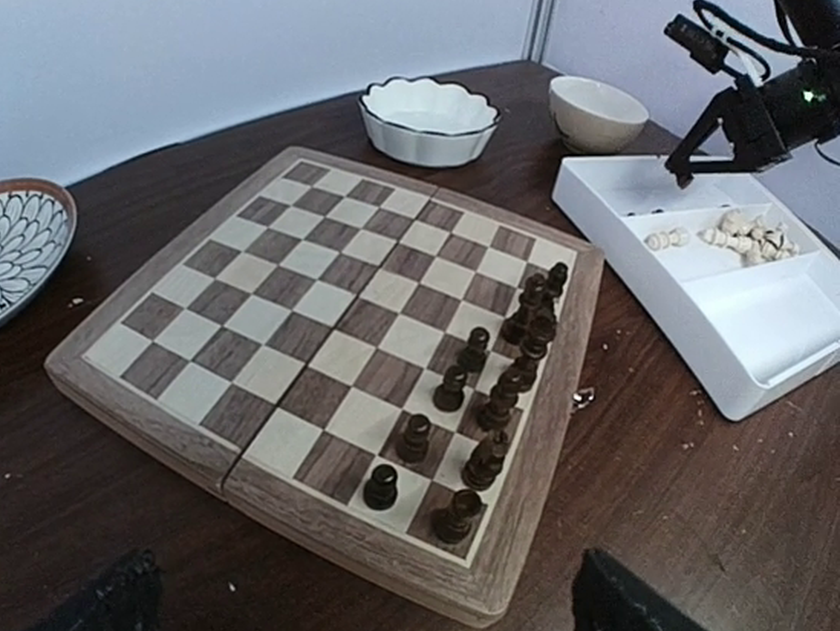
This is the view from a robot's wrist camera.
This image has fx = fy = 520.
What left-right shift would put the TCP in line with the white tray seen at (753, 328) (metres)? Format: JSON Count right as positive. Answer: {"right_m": 0.324}
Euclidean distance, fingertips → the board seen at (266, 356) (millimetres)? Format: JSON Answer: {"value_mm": 202}
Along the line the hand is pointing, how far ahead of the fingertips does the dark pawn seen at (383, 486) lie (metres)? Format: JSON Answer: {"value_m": 0.105}
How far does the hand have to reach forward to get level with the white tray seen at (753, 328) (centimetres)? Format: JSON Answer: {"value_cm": 25.5}
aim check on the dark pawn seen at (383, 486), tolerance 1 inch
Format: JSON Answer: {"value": false}
